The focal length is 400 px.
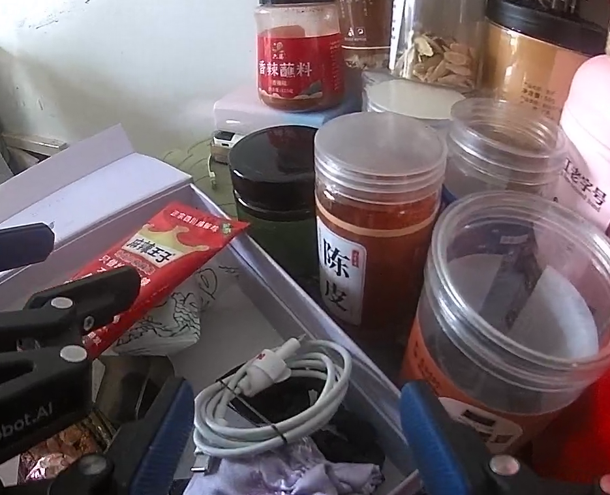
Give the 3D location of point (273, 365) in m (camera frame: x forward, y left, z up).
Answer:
(0.160, 0.013, -0.049)

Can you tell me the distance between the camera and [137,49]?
44.5cm

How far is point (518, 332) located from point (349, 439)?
10.2cm

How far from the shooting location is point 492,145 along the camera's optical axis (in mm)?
152

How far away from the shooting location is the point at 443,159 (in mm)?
163

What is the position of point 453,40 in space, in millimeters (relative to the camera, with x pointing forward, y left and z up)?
(208, -89, 126)

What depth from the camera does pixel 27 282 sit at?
21.9cm

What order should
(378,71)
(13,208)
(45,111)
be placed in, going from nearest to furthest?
(378,71) < (13,208) < (45,111)

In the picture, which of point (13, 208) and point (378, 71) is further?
point (13, 208)

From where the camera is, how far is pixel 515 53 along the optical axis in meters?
0.192

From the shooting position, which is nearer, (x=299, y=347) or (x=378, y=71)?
(x=299, y=347)

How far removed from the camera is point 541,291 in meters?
0.169

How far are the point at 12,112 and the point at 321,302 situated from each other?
0.986 metres

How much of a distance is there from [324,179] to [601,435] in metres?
0.158

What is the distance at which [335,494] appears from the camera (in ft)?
0.350

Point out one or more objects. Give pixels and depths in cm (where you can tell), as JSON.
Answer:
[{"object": "white cable", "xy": [273, 394]}, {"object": "open white box", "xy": [277, 297], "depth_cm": 21.4}]

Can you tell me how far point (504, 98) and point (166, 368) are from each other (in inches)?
9.86

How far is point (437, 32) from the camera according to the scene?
207 mm
